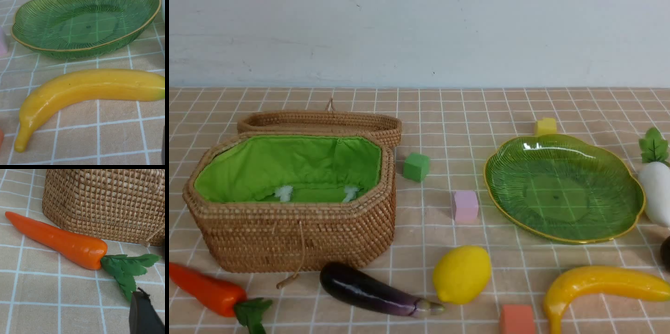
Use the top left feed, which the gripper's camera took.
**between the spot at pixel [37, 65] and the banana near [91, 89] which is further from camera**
the spot at pixel [37, 65]

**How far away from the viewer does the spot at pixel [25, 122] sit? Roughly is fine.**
approximately 27 centimeters

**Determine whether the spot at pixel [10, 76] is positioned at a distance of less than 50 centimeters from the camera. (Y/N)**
Y

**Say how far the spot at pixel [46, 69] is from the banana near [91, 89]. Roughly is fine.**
approximately 11 centimeters

